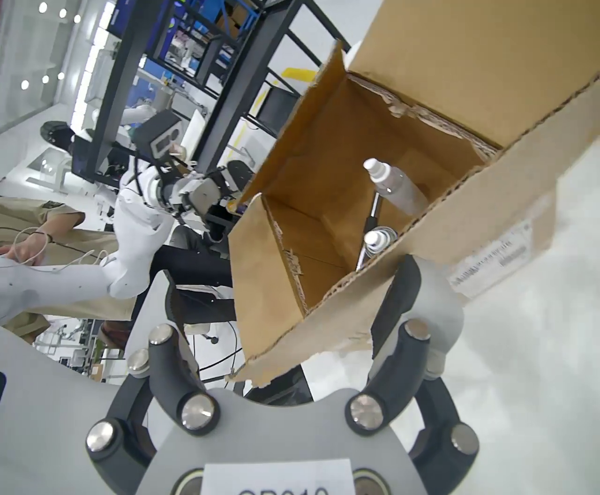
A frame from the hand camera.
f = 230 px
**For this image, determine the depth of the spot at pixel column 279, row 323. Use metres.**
About 0.282 metres.

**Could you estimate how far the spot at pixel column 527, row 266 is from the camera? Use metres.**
Looks like 0.239 metres.

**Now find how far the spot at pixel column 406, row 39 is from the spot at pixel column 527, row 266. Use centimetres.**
28.5 centimetres or so.

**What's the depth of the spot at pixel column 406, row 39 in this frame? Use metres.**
It's roughly 0.223 metres from the lens.

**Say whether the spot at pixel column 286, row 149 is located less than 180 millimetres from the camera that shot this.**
No

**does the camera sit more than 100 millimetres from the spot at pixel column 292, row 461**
No

